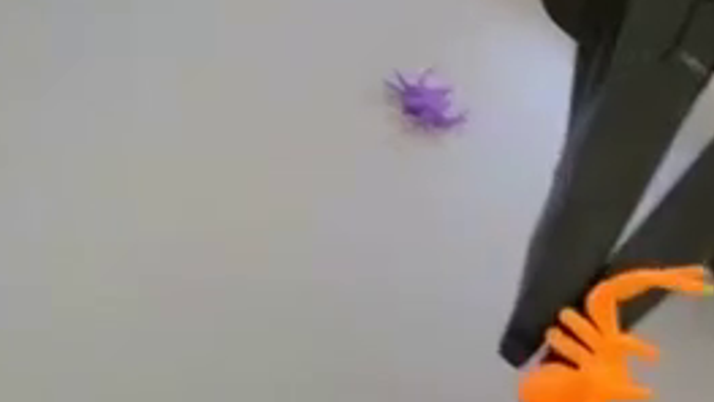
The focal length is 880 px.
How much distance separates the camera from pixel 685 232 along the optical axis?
109mm

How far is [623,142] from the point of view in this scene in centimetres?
11.8

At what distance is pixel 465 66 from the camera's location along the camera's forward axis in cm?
37.9

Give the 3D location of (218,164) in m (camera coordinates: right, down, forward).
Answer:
(-0.041, -0.010, 0.288)

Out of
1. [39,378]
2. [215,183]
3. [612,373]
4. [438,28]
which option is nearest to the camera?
[612,373]

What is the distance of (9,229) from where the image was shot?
0.25m

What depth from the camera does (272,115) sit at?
31.3 cm

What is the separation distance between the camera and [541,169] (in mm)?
357

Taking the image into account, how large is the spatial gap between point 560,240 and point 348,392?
5.79 inches

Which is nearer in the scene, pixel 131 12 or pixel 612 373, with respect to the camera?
pixel 612 373

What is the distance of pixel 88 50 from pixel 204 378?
115 millimetres

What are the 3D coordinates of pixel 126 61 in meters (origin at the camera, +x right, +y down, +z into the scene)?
(-0.069, -0.042, 0.299)

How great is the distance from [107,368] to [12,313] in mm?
25

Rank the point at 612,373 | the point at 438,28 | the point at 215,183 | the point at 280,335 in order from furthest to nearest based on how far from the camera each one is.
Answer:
1. the point at 438,28
2. the point at 215,183
3. the point at 280,335
4. the point at 612,373

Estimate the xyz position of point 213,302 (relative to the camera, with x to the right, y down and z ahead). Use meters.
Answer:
(-0.039, 0.029, 0.255)

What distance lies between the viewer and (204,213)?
0.27 metres

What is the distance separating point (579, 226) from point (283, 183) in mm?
184

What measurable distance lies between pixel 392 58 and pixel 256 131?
8.1 cm

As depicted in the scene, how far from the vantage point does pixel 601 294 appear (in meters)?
0.11

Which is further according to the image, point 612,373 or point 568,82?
point 568,82

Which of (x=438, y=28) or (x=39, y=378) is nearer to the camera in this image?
(x=39, y=378)

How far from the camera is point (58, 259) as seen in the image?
24.5 cm

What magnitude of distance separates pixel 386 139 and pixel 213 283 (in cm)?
9.8
